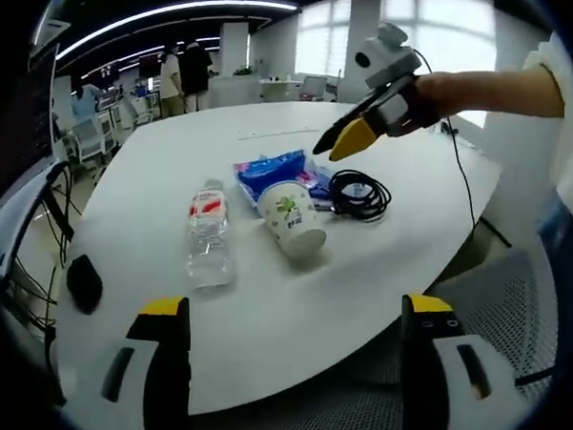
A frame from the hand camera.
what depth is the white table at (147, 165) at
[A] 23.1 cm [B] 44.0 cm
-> [B]
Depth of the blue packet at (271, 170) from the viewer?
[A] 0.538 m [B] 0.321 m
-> [B]
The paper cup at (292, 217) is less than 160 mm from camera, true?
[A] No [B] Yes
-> [A]
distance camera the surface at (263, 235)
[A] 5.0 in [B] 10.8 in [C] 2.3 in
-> [B]
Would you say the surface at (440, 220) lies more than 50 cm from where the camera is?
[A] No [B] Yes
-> [A]
